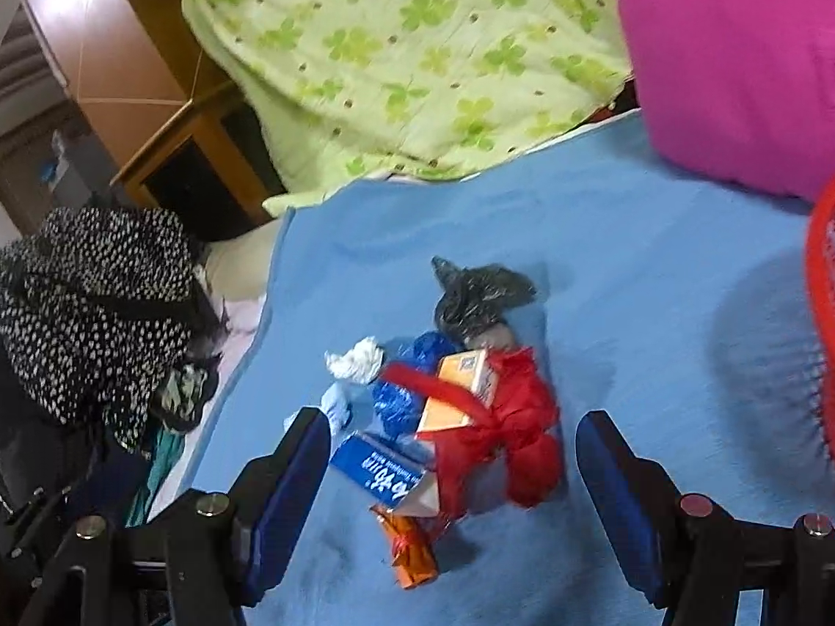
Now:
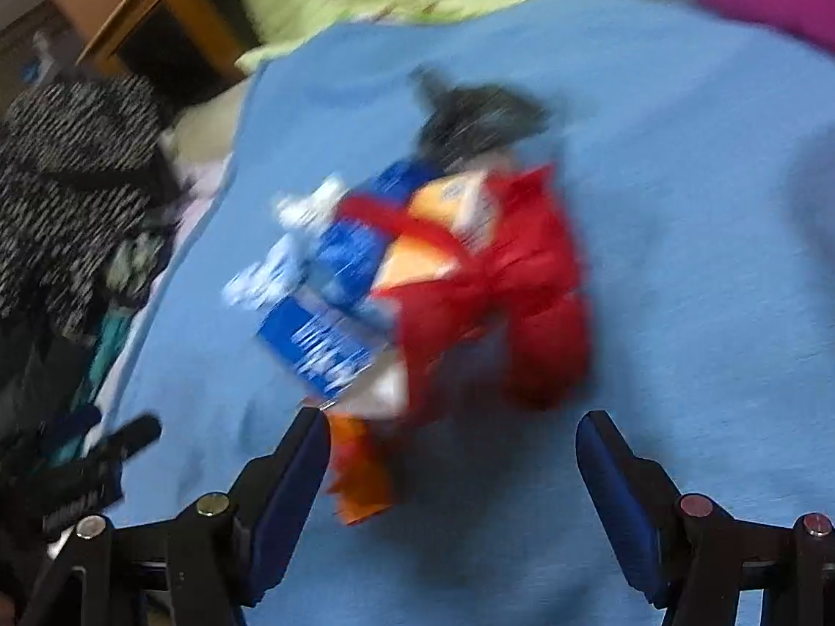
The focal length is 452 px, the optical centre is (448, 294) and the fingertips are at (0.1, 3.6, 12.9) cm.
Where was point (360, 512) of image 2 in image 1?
[412, 580]
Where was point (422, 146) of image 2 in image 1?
[442, 322]
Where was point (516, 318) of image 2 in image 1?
[513, 449]
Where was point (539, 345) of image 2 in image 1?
[528, 466]
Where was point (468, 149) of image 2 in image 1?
[479, 325]
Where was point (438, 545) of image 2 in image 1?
[465, 598]
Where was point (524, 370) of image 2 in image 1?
[518, 482]
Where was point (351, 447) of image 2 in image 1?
[404, 537]
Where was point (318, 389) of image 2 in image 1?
[385, 499]
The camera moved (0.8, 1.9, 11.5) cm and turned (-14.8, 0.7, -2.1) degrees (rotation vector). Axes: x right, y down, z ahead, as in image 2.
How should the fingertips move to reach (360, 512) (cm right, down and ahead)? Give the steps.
In image 1: (412, 580)
Lens distortion: too large to triangulate
Depth by eye ≈ 20.1 cm
Right of the camera ≈ -4.3 cm
Down from the camera ≈ 10.8 cm
From the fingertips = (right, down, depth) − fingertips = (-4.3, 10.8, 20.1) − (0.1, 3.6, 12.9) = (-4.4, 7.2, 7.2) cm
Between the fingers? no
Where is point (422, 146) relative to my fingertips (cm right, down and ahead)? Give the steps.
In image 1: (442, 322)
Lens distortion: too large to triangulate
Depth by eye ≈ 29.6 cm
Right of the camera ≈ -1.8 cm
Down from the camera ≈ -10.0 cm
From the fingertips = (right, down, depth) − fingertips = (-1.8, -10.0, 29.6) − (0.1, 3.6, 12.9) = (-1.9, -13.6, 16.7) cm
Between the fingers? no
